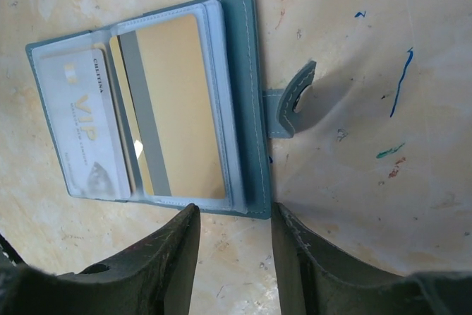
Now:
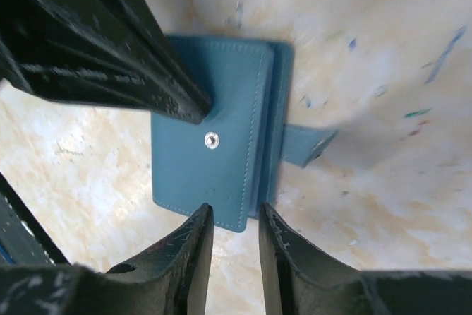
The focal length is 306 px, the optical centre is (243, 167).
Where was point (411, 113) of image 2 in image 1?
[383, 152]
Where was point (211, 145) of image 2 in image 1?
moved
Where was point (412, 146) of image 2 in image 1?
[395, 189]
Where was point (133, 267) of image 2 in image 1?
on the gripper
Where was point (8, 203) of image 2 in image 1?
hidden
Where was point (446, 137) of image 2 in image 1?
[431, 173]
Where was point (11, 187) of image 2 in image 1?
hidden
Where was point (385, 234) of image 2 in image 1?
hidden
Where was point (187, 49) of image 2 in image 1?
moved
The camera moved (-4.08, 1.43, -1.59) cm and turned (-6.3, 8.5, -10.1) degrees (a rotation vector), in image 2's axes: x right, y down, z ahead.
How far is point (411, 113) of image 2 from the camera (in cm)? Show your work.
Same point in image 1: (383, 152)
Lens distortion: small
Without the rotation = (383, 152) rotated by (6.3, -8.5, 10.1) degrees = (335, 140)
Shift in x = 335 - 411 = -76 px
Pixels from centre = 335 - 243 = 92 px
Depth = (focal length · move right - pixels from centre · move ahead) / shift = (306 · (-4.08) - 92 · (-1.59)) / (-76) = (-1248.48 - (-146.28)) / (-76) = -1102.2 / (-76) = 14.5 cm
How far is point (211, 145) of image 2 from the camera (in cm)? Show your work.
Same point in image 1: it moved, so can't triangulate
Estimated depth ≈ 16.8 cm
